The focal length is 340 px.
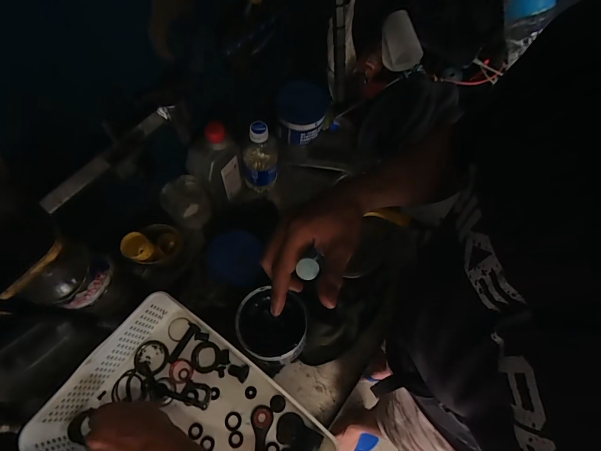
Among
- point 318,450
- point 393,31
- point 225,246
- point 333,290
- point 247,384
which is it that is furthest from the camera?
point 393,31

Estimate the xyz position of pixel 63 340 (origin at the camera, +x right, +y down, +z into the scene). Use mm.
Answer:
(-297, 144, 430)

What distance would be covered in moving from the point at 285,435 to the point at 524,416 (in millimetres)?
337

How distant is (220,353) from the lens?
20.77 inches

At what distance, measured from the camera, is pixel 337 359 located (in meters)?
0.553

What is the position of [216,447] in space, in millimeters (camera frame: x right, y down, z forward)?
(-117, 309, 476)

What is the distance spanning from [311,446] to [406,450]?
0.357 metres

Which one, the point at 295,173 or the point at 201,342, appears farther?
the point at 295,173

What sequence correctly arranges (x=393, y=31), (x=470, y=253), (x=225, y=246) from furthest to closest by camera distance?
(x=393, y=31)
(x=225, y=246)
(x=470, y=253)

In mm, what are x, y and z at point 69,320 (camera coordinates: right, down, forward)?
(-288, 118, 426)

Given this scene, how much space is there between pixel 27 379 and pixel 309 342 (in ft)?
1.217

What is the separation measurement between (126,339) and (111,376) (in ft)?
0.244

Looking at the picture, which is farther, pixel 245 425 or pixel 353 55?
pixel 353 55

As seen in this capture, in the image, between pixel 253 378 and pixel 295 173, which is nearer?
pixel 253 378

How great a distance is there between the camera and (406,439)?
0.678 meters

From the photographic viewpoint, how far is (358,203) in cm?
37.3

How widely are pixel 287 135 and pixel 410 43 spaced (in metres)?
0.310

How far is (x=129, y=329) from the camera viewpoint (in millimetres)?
491

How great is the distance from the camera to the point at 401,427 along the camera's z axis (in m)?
0.681

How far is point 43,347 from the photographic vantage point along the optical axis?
410 millimetres

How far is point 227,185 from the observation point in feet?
1.960

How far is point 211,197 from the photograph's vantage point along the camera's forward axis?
601 millimetres

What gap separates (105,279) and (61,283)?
0.044 meters
